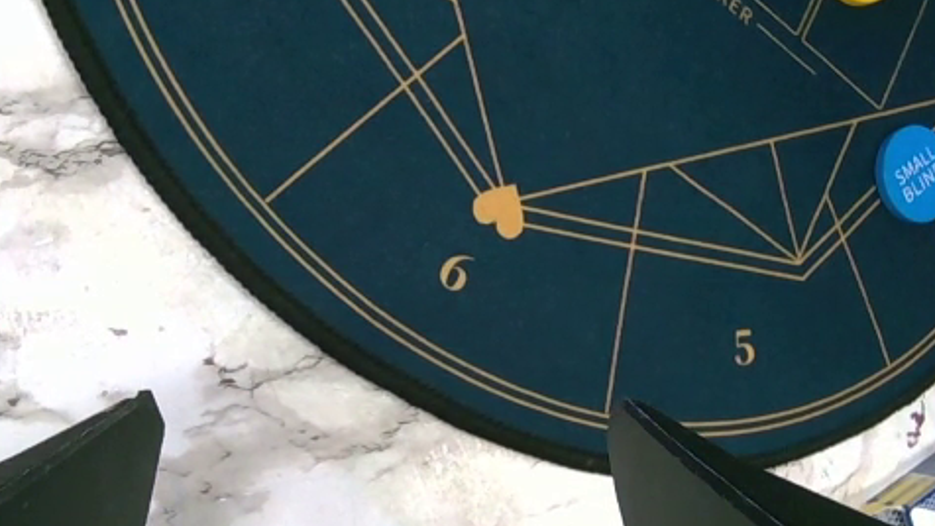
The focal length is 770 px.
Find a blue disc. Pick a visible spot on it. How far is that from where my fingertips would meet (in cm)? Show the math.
Where the fingertips would meet: pixel (382, 419), depth: about 14.9 cm
Blue disc: pixel (914, 159), depth: about 39.2 cm
Ahead = object depth - fingertip depth = 39.2 - 14.9 = 24.3 cm
Right of the fingertips: about 26.2 cm
Down from the fingertips: about -10.2 cm
Total distance = sqrt(ahead^2 + right^2 + down^2) = sqrt(24.3^2 + 26.2^2 + (-10.2)^2) = 37.2 cm
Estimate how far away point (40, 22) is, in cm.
26.7
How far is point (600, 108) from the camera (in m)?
0.337
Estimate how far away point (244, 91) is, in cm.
28.6
